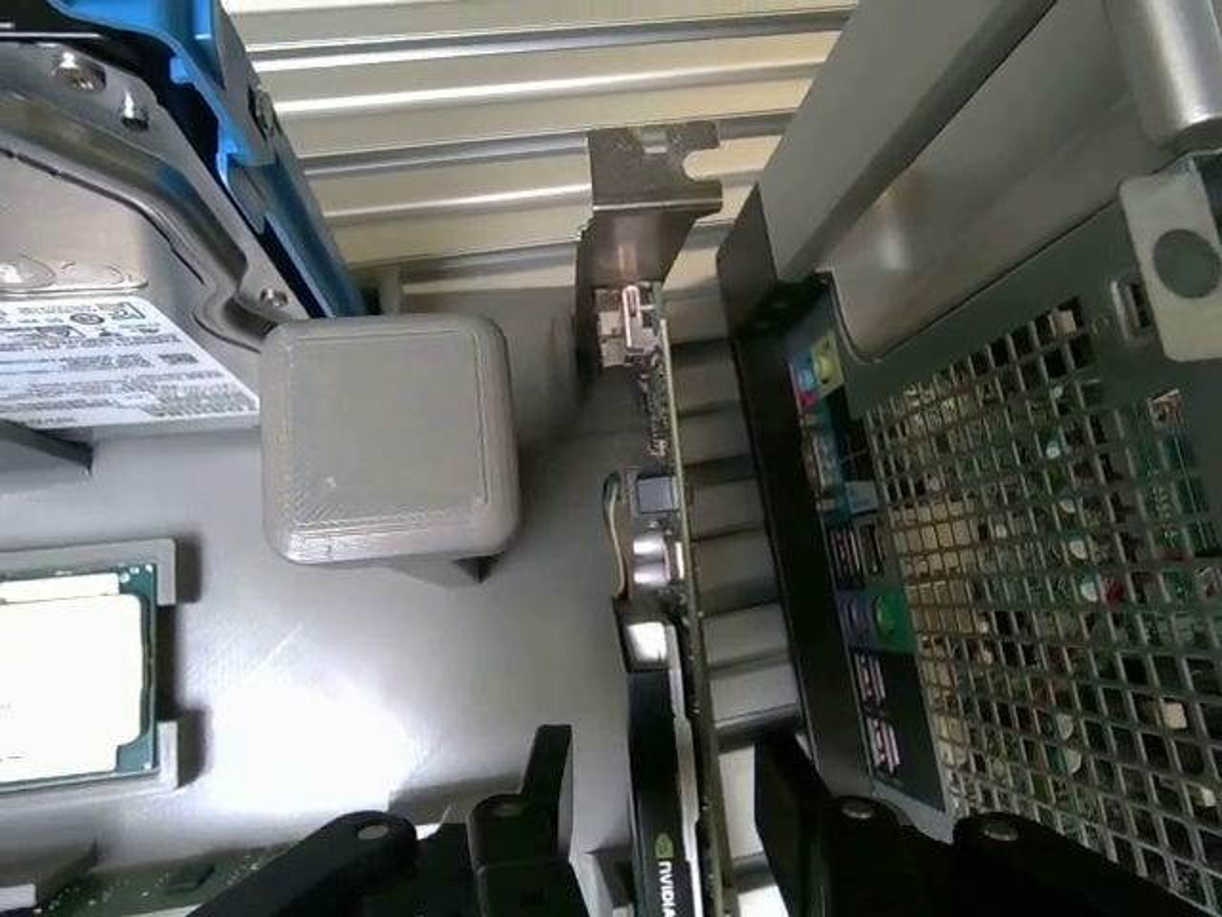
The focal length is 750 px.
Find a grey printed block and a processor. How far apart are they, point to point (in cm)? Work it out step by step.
Grey printed block: at (392, 438), depth ≈ 8.5 cm
Processor: at (60, 681), depth ≈ 18.9 cm
Gap in the image plane ≈ 12.9 cm
Depth gap = 18.9 - 8.5 = 10.4 cm
Straight-line distance = √(gap in the image plane² + depth gap²) = √(12.9² + 10.4²) = 16.6 cm
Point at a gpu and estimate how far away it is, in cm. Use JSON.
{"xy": [665, 516], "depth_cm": 14.4}
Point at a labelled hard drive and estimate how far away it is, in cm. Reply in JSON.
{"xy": [98, 323], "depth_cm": 13.4}
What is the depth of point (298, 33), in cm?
24.8
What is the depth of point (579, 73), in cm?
25.7
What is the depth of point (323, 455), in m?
0.08
